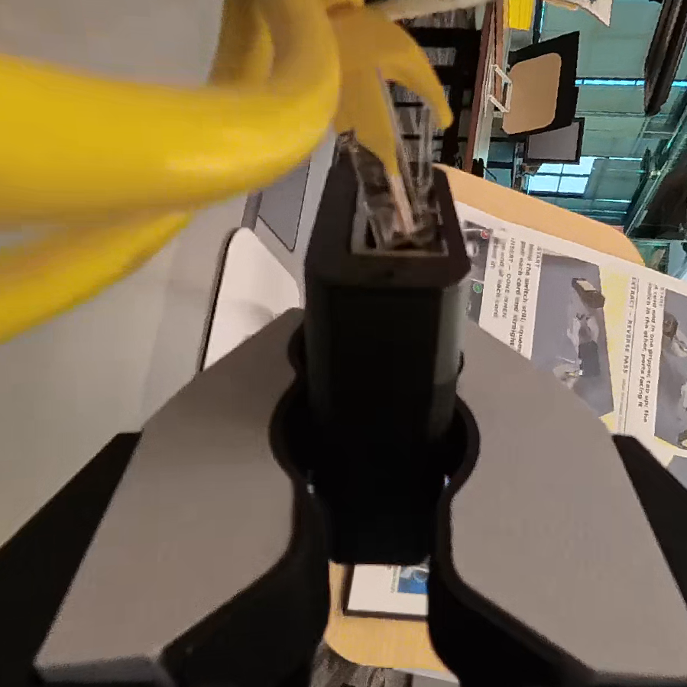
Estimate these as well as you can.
Find the distance between the surface at [439, 552] and the camera. Use millimetres. Say it as you would aloud. Answer: Seventy-three millimetres
How far back from the lens is the surface at [342, 682]? Use millimetres. Say it as you would aloud. Answer: Four thousand three hundred sixty-six millimetres
Give me the depth of the surface at [111, 582]. Use millimetres. Say it as you would aloud. Answer: Seventy-one millimetres
